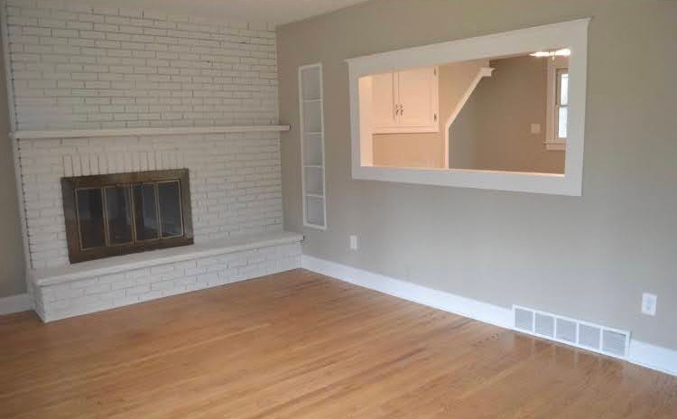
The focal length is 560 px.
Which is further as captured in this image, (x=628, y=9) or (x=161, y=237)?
(x=161, y=237)

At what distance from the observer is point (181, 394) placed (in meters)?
3.03

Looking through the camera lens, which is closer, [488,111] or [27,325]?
[27,325]

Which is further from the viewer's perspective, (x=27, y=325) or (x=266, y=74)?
(x=266, y=74)

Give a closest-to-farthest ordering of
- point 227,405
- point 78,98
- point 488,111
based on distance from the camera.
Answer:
point 227,405 < point 78,98 < point 488,111

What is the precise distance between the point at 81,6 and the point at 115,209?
166 centimetres

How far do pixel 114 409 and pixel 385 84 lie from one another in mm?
3940

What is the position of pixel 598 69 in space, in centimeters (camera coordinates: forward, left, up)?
(321, -150, 81)

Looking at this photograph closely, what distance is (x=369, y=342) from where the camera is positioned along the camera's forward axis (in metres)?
3.68

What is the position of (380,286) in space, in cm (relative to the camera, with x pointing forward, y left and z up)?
(483, -36, -67)

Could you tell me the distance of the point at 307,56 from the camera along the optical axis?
17.2 ft

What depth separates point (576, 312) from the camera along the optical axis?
350 cm

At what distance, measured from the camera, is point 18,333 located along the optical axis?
13.1ft

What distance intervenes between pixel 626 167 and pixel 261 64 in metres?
3.59

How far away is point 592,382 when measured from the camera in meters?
3.04

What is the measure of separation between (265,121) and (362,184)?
4.52 feet

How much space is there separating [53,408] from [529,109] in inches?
217

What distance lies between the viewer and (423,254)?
443cm

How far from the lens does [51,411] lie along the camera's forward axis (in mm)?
2871

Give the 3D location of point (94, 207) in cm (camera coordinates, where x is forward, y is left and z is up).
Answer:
(468, 205, 2)

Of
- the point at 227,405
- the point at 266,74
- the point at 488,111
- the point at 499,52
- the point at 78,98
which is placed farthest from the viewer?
the point at 488,111

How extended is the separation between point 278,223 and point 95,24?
2495 mm

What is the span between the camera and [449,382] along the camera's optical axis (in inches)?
122
